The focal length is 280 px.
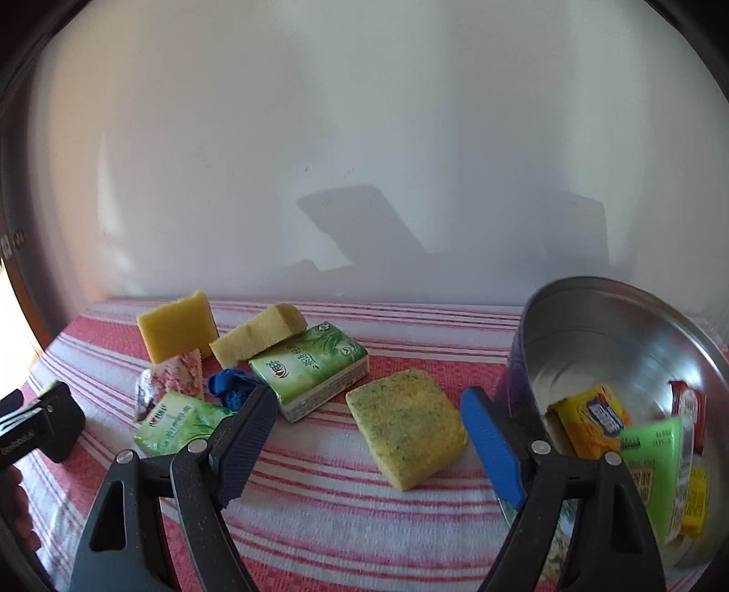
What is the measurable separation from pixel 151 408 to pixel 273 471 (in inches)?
4.46

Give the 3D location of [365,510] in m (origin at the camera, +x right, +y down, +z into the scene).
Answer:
(0.002, 0.109, 0.127)

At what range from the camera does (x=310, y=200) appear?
253mm

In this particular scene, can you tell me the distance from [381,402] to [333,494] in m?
0.063

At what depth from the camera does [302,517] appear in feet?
0.403

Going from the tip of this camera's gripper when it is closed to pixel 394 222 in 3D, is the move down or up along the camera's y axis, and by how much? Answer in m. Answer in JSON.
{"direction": "up", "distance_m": 0.122}

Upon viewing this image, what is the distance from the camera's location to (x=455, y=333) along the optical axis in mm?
251

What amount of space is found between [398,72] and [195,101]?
209mm

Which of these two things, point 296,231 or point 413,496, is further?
point 296,231

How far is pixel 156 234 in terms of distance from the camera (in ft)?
0.942

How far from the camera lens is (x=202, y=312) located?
0.695 ft

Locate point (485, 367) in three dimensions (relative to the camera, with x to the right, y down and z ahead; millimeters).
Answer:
(101, 45, 212)

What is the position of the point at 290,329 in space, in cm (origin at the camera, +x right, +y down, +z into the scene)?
(-4.9, 1.2, 19.0)

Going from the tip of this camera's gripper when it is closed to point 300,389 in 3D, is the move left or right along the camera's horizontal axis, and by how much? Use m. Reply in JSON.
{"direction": "left", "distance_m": 0.040}

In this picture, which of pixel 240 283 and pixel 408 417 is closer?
pixel 408 417

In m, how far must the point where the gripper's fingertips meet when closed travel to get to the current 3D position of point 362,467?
0.060

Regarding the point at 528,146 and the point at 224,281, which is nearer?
the point at 528,146

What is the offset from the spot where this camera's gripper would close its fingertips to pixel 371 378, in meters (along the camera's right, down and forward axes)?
(0.006, 0.014, 0.081)

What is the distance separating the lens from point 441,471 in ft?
0.474

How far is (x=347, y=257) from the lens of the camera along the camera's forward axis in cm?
28.3

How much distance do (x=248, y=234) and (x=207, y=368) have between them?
14.8 centimetres

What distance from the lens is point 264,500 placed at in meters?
0.130

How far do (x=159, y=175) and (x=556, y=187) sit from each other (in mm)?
435

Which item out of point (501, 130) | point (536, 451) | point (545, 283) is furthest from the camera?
point (545, 283)

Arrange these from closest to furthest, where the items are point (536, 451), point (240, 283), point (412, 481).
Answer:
point (536, 451) < point (412, 481) < point (240, 283)

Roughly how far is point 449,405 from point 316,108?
26.0 centimetres

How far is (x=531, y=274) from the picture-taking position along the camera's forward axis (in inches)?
10.38
